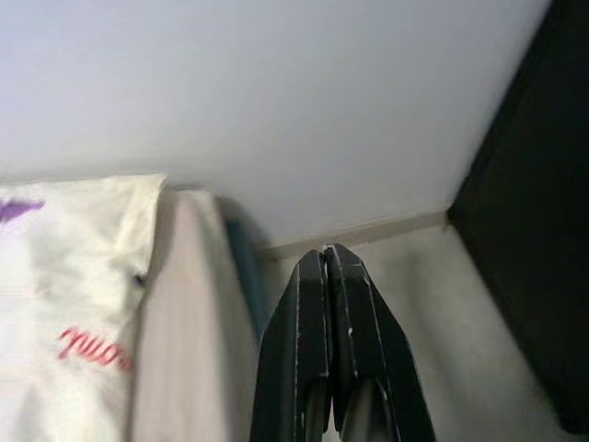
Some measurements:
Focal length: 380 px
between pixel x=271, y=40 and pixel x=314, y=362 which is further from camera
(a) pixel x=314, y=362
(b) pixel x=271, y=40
b
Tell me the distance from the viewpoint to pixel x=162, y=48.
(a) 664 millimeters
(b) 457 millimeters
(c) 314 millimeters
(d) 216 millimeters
b
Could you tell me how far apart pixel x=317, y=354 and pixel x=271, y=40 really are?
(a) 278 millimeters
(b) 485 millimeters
b
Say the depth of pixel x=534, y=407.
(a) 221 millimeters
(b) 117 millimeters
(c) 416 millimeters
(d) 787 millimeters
d
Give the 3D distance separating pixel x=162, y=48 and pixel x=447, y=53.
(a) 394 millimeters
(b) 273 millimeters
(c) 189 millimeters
a
